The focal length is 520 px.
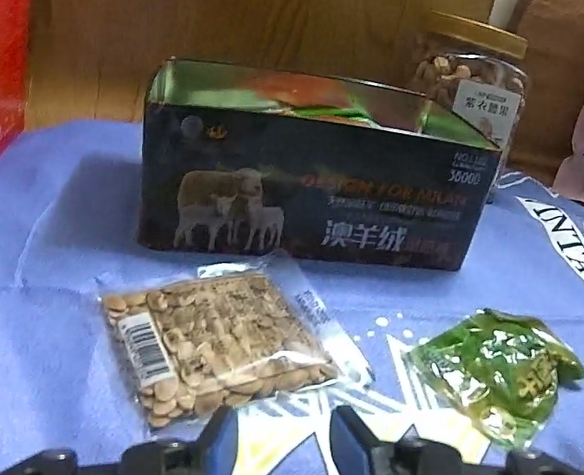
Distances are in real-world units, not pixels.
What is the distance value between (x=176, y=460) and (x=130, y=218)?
21.4 centimetres

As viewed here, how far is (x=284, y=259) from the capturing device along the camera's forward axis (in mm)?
266

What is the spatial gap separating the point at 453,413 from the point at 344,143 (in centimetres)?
14.2

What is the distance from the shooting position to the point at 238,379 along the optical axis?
200 mm

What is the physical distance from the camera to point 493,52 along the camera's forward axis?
374mm

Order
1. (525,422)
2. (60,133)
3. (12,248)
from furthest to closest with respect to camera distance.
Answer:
(60,133) > (12,248) > (525,422)

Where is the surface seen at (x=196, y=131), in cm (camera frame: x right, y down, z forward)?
(-4.6, -5.3, 24.7)

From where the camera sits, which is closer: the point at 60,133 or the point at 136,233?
the point at 136,233

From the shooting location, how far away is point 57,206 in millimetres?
286

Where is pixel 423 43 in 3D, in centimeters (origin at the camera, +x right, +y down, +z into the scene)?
(11.0, -16.7, 40.9)

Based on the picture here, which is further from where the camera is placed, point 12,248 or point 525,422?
point 12,248

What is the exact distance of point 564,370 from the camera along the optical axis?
0.24 meters

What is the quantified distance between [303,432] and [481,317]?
12.9cm

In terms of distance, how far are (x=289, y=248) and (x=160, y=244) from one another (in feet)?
0.23

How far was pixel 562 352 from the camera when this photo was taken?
24.5cm

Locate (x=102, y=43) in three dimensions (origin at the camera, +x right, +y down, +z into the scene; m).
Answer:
(-0.164, -0.174, 0.409)

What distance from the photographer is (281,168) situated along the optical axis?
26.4 centimetres

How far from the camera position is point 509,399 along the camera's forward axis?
0.22 meters

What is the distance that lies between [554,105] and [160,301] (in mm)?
452

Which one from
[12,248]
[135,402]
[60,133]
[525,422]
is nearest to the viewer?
[135,402]

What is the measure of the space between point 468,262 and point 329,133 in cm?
14.1

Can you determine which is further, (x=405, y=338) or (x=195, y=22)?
(x=195, y=22)

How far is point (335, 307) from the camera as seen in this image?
0.26m
